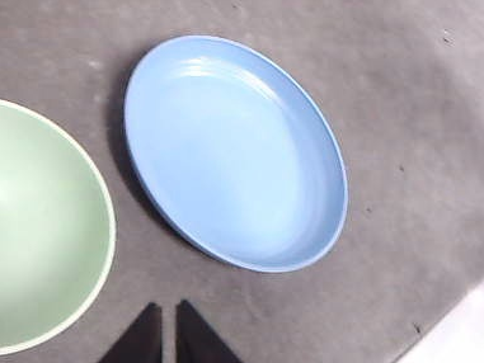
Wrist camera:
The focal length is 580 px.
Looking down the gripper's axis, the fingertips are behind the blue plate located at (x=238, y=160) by 0.32 meters.
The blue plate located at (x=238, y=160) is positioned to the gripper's right.
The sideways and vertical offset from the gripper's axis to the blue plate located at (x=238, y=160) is 0.05 meters to the right and 0.07 meters down.
